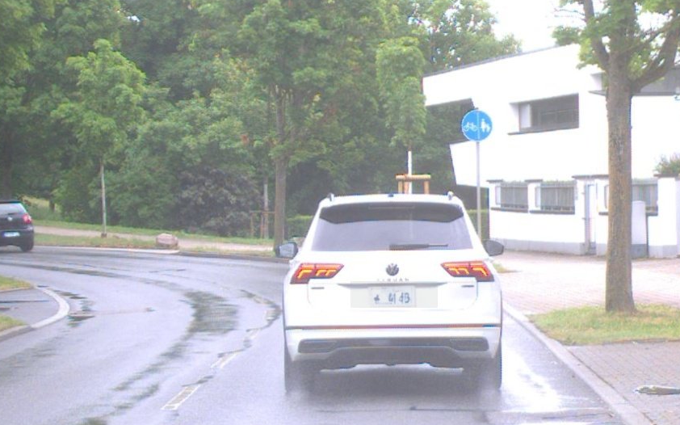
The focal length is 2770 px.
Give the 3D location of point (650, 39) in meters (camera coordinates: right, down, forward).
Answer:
(3.65, -2.02, 32.50)

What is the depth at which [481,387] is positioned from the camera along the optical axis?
2150 centimetres

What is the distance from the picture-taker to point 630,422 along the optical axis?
20.6m

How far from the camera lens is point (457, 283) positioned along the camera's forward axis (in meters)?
21.8

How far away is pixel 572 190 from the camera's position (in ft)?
247

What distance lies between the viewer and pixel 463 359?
2170 cm

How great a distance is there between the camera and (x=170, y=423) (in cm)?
2092

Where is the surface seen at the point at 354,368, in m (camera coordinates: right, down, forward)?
(0.11, 1.22, 21.77)

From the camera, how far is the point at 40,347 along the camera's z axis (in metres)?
35.1

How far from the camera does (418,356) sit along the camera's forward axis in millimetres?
21623

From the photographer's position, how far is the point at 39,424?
20.9m
